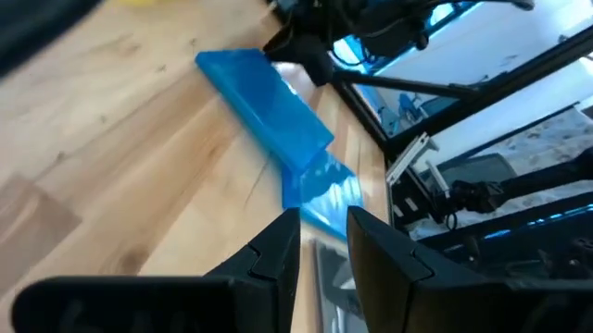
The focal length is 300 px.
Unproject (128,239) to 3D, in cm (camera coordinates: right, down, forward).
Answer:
(-10.6, 4.3, 18.5)

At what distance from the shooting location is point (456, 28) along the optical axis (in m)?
3.696

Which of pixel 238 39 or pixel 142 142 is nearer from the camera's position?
pixel 142 142

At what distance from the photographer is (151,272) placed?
18.7 centimetres

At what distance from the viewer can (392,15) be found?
0.326 meters

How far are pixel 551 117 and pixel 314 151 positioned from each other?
319.5cm

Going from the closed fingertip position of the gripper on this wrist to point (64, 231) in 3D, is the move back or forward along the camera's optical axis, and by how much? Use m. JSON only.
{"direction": "forward", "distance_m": 0.052}

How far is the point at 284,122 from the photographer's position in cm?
38.3

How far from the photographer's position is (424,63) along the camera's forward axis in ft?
12.775

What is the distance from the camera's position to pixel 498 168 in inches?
78.24

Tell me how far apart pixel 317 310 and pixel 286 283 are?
9.68 inches

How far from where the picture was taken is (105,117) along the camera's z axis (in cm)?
21.1

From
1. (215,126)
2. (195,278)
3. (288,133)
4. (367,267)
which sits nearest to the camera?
(195,278)

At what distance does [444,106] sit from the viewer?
2.240ft

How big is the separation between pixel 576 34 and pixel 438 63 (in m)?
3.734

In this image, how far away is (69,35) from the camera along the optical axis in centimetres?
21.9

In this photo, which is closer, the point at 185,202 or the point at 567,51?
the point at 185,202

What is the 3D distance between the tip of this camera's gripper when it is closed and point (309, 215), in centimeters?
23.0

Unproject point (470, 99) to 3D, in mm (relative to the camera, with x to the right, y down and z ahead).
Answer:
(364, -150, 633)

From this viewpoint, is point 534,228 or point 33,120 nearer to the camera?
point 33,120

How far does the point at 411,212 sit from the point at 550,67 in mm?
440

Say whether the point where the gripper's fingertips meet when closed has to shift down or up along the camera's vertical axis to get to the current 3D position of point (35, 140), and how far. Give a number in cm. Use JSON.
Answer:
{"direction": "up", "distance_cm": 3.6}

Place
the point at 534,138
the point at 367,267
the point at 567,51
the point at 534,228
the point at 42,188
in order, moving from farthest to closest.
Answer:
the point at 534,138
the point at 534,228
the point at 567,51
the point at 42,188
the point at 367,267

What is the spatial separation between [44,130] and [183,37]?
0.194 meters

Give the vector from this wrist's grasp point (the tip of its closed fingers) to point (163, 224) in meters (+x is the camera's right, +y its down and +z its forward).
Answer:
(-0.104, 0.019, 0.098)

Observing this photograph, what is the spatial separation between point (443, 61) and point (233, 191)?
4.280 metres

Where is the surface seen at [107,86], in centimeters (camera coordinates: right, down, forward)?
(-14.4, -6.3, 22.4)
